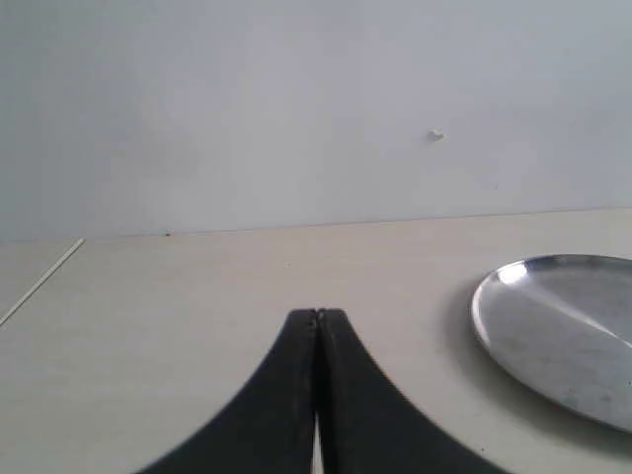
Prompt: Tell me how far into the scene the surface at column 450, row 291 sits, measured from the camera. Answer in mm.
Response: 526 mm

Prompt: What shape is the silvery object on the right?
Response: Round and shallow, partly cut off.

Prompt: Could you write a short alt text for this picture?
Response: A shiny metal dish sits at the right of a mostly bare, pale tabletop, with dark gripper fingers in the foreground.

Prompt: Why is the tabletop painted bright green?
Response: It isn't green; it's a pale beige.

